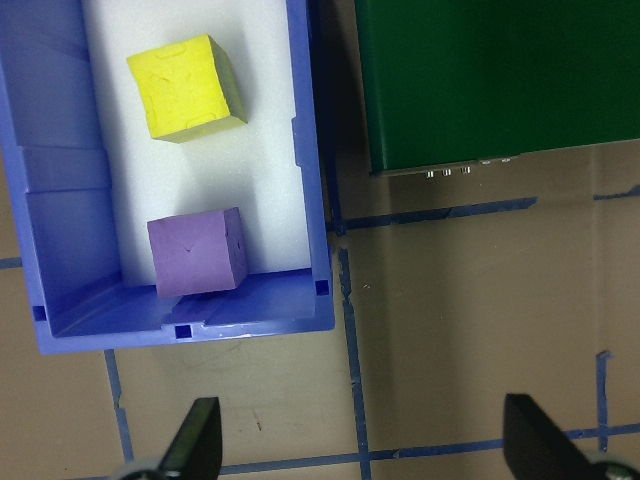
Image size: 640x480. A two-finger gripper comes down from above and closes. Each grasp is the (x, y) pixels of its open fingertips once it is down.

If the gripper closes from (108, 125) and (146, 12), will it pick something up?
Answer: No

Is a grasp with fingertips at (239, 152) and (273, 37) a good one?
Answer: No

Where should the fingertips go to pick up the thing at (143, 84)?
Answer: [[182, 33], [205, 152]]

